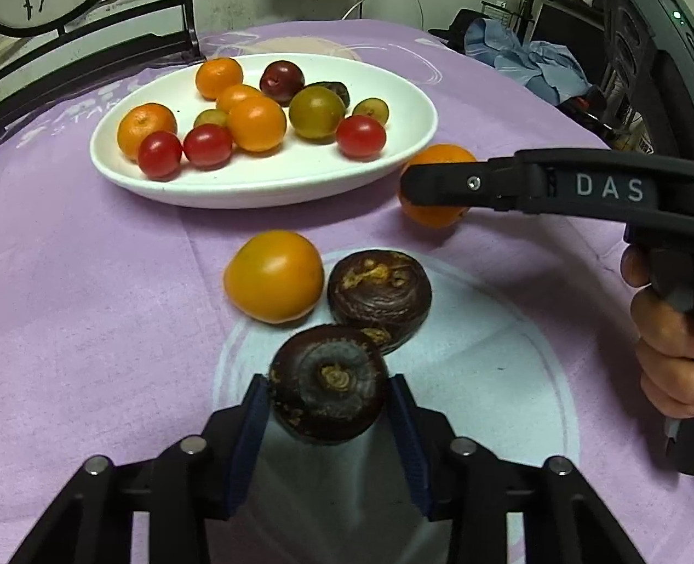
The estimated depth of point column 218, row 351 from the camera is 0.129 m.
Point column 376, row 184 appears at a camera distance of 0.205 m.
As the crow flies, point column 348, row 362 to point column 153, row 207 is 0.150 m.
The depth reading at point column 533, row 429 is 0.121 m.
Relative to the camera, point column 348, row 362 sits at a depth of 0.112 m.
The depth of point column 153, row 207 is 0.174 m.
